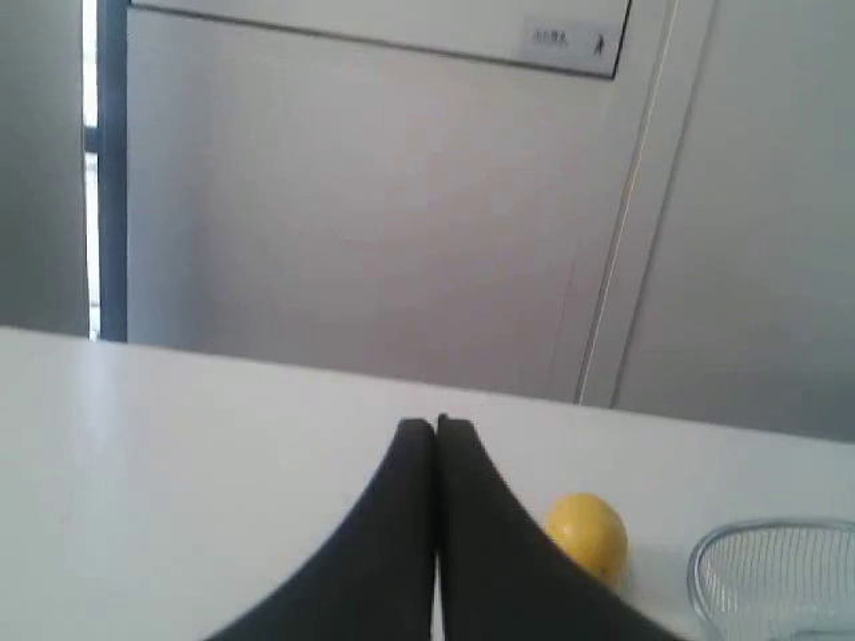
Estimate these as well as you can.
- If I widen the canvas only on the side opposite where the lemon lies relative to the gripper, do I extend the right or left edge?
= left
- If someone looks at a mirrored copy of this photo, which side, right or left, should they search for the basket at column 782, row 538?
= left
